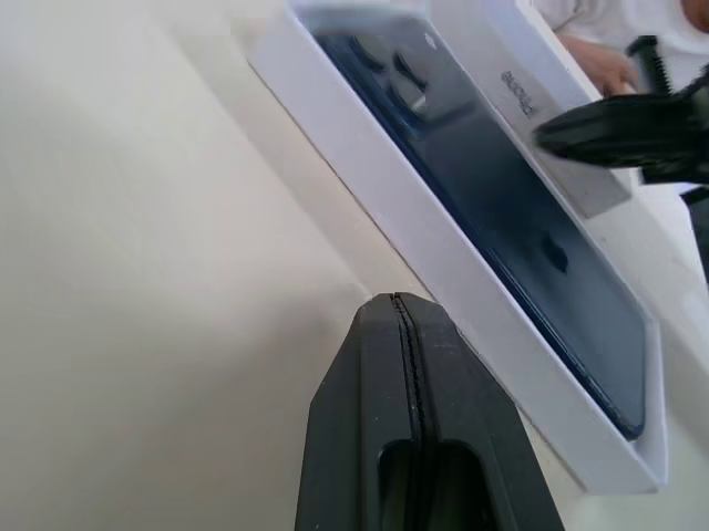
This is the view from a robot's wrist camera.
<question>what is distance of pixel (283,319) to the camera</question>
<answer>9.4 centimetres</answer>
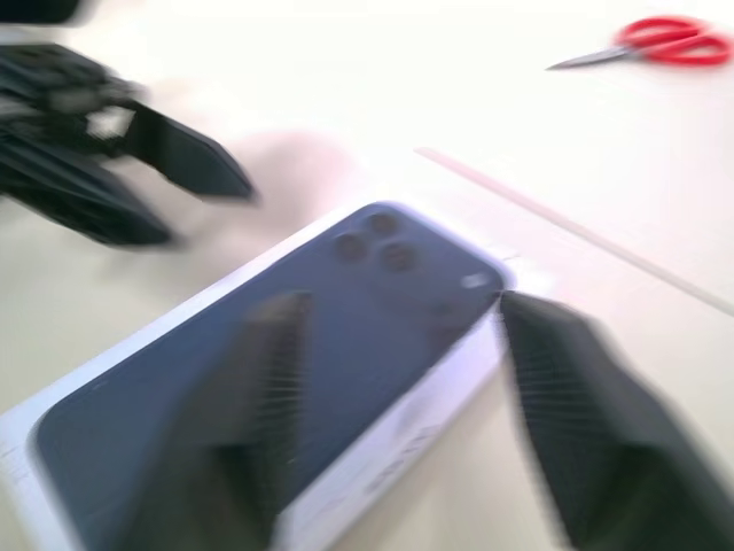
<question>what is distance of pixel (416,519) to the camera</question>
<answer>13.6 centimetres</answer>
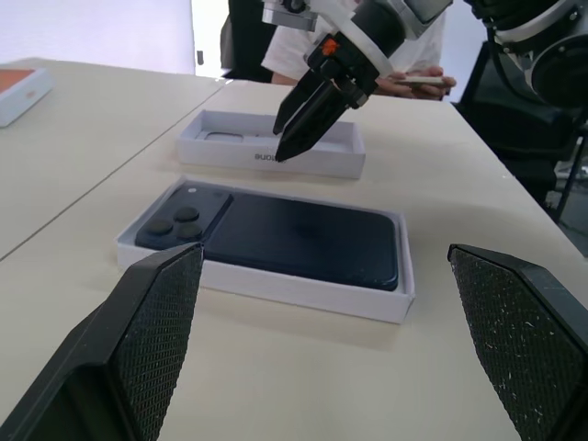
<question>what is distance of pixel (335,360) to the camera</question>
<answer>17.7 centimetres</answer>
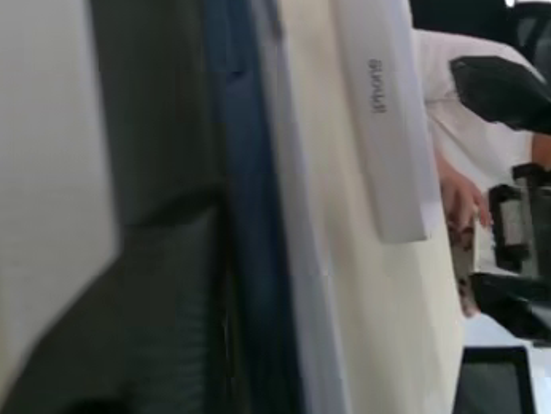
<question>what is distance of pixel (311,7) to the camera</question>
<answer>29.5 centimetres</answer>
